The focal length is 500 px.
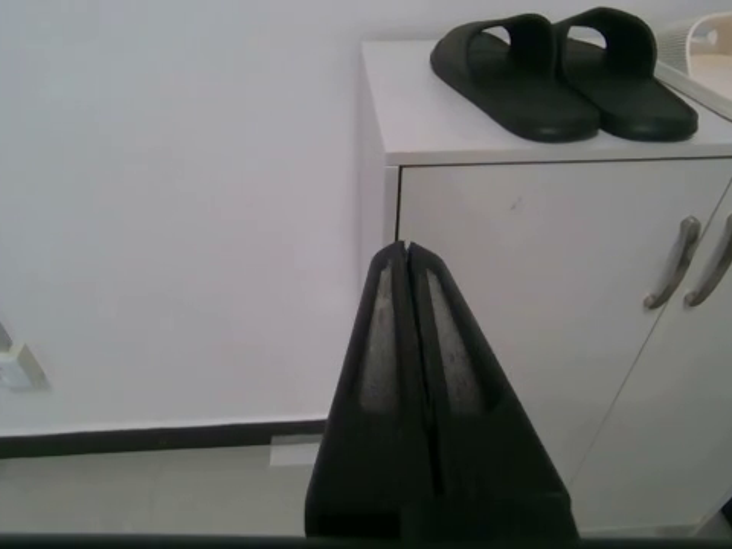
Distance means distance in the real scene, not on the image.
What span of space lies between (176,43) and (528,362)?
16.98 inches

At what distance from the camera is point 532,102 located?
0.312 m

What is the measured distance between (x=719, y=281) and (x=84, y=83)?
1.891 feet

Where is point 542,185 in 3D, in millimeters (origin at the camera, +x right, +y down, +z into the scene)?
(108, -55, 304)

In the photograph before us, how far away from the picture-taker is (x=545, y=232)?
1.074ft

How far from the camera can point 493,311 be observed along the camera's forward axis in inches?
14.57

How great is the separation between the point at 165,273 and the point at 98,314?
121mm

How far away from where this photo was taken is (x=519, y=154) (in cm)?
29.0

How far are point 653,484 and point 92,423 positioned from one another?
0.815 metres

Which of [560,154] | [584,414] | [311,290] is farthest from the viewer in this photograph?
[311,290]

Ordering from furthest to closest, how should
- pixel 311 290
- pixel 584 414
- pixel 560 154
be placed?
1. pixel 311 290
2. pixel 584 414
3. pixel 560 154

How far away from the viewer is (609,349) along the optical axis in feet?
1.368

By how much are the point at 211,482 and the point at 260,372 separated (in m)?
0.224

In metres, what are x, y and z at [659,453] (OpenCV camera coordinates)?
(0.324, 0.198, 0.538)

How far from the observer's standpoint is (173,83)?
48.4 cm

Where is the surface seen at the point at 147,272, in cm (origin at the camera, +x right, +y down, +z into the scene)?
(-27.3, -0.3, 61.6)

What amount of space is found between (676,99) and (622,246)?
9.9 cm

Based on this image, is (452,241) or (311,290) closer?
(452,241)

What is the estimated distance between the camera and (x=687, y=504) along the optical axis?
2.063 feet

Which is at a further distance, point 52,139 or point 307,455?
point 307,455

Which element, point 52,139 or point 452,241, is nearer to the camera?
point 452,241

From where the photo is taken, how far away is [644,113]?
0.977ft

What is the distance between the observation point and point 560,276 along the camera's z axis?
0.356m
